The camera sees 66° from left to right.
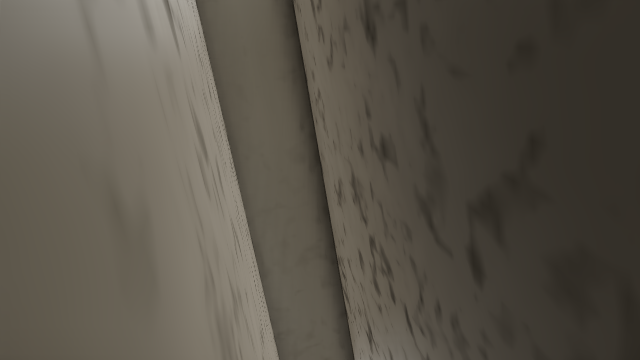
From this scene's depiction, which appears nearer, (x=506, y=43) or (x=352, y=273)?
(x=506, y=43)

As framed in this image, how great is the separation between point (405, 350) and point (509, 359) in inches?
7.87

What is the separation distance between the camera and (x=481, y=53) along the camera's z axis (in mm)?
186

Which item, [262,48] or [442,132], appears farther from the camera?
[262,48]

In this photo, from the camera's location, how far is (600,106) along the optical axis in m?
0.13

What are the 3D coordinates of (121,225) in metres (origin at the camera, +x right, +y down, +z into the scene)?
(-0.021, 0.005, 0.052)

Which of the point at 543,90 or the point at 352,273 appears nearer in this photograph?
the point at 543,90

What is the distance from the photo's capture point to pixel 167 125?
104 millimetres

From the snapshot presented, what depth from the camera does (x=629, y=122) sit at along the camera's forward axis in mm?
123

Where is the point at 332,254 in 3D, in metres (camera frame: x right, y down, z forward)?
(0.017, 0.104, 0.682)

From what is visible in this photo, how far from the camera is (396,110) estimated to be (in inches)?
11.68

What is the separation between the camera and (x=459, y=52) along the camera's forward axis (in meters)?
0.20

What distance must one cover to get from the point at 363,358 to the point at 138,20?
62.3 cm

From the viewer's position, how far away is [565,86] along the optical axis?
0.471 ft

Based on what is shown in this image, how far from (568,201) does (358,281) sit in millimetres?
420

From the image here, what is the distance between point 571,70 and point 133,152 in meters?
0.12

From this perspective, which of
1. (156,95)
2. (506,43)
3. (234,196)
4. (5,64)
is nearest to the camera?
(5,64)

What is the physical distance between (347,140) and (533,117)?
0.29m

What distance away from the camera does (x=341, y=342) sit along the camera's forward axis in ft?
2.39

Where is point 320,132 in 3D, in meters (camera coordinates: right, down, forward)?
(0.001, -0.057, 0.588)

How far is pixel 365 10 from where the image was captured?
313 mm

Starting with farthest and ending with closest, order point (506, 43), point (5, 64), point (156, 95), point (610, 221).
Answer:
point (506, 43), point (610, 221), point (156, 95), point (5, 64)

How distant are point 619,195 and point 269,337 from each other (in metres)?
0.41
